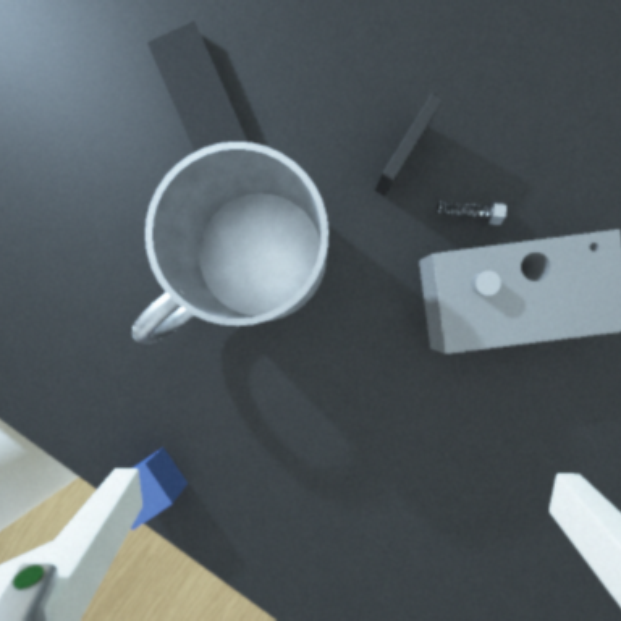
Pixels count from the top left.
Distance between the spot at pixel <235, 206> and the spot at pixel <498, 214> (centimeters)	16 centimetres
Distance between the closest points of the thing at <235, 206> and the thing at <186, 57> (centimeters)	2 centimetres
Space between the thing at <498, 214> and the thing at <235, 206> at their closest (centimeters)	7 centimetres
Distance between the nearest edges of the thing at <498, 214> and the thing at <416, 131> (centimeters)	3 centimetres
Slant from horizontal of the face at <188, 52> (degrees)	0 deg
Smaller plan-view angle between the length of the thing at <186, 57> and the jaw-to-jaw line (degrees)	65 deg
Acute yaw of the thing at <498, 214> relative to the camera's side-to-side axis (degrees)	6 deg
